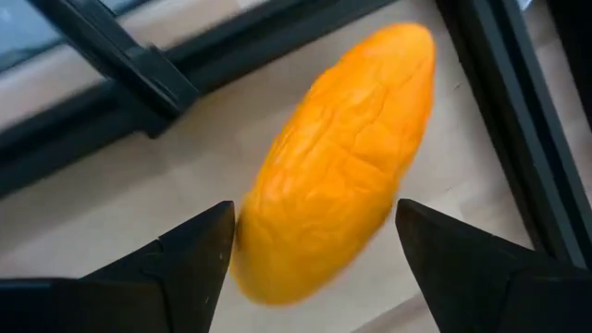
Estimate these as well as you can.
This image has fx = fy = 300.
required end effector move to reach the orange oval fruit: right by 2 mm, up by 19 mm, back by 7 mm
